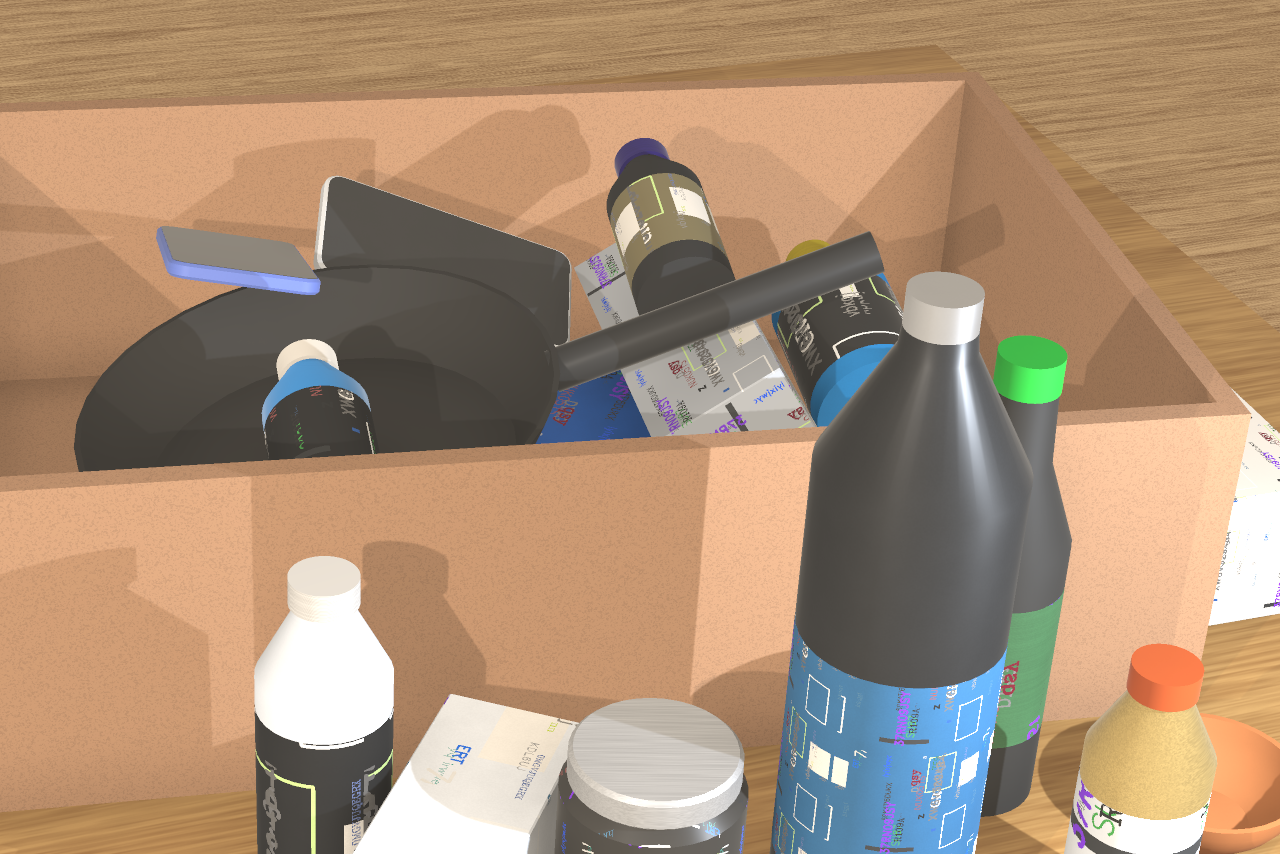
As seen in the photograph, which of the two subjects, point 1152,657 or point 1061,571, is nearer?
point 1152,657

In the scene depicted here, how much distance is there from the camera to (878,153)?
5.140 ft

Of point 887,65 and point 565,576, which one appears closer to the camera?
point 565,576

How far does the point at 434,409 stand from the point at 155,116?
0.250 metres

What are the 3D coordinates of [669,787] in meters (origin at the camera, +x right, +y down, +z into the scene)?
(0.012, 0.147, 1.083)

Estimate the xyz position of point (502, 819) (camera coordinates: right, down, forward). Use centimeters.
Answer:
(-5.7, 16.3, 110.5)

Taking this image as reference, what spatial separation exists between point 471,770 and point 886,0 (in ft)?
10.504

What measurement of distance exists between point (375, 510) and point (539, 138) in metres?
0.414

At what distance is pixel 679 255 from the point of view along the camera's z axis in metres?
1.338

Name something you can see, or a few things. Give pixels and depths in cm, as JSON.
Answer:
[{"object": "bottle", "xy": [1146, 763], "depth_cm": 109.4}, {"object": "phone", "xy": [235, 260], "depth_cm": 133.9}]

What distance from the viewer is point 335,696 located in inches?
43.00

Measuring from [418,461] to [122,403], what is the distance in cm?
25.0

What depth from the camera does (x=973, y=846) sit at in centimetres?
113.1

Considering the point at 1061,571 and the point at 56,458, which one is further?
the point at 56,458

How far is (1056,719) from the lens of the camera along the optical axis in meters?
1.304

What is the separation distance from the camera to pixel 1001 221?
1.508m

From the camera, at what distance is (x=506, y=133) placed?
1.509 metres

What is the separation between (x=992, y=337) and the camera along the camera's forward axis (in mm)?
1534
